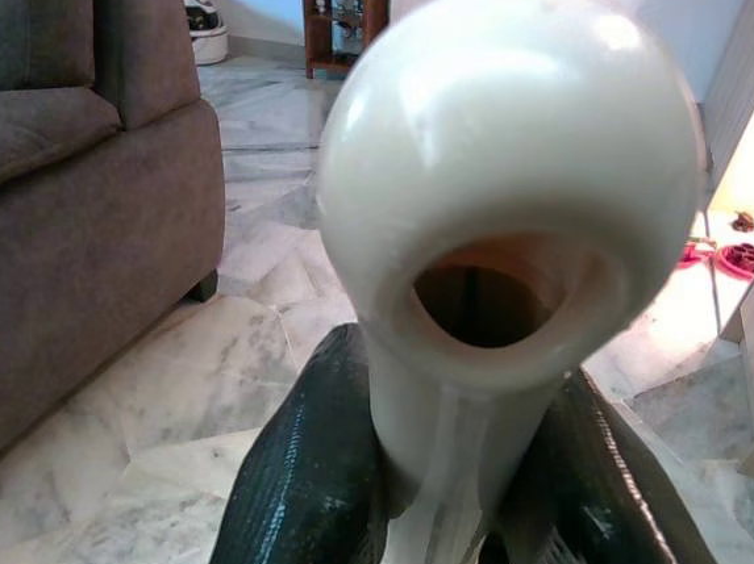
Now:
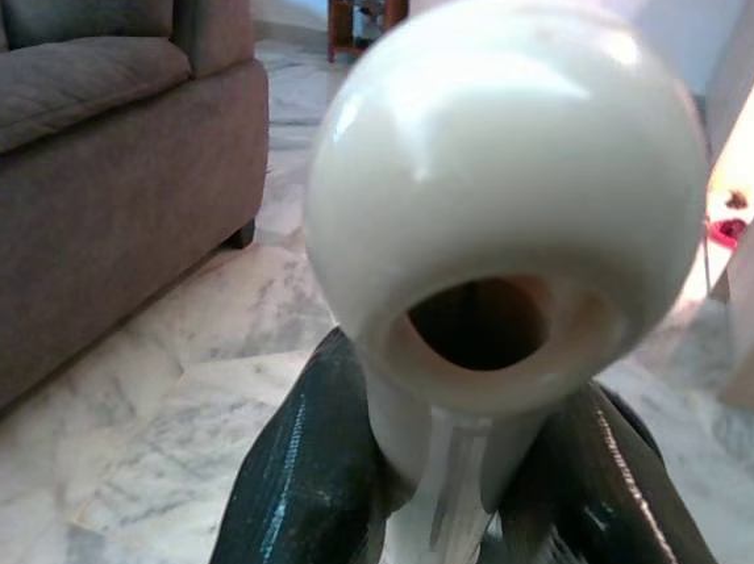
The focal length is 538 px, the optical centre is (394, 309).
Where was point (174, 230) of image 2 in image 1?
[112, 301]
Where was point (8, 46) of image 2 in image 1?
out of view
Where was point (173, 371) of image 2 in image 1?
[117, 460]
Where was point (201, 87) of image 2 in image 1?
[134, 139]
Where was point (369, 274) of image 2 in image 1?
moved
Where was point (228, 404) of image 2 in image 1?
[178, 501]
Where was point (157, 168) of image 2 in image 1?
[82, 238]
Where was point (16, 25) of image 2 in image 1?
out of view
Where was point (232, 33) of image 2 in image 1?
[168, 75]
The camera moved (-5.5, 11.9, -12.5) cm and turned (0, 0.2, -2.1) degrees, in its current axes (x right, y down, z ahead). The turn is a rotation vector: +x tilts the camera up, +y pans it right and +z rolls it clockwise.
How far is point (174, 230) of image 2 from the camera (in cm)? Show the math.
Same point in image 1: (112, 301)
Lens distortion: small
Without the rotation = (112, 301) rotated by (0, -0.2, 2.1) degrees = (110, 291)
Parallax in x = 110 - 174 = -64 px
Pixels from centre = 110 - 394 = -284 px
Depth = (focal length · move right - pixels from centre · move ahead) / parallax = (538 · (-5.5) - (-284) · (-12.5)) / (-64) = (-2959 - 3550) / (-64) = -6509 / (-64) = 101.7 cm
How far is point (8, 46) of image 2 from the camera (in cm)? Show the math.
Same point in image 1: out of view, so can't triangulate
Depth ≈ 88.6 cm
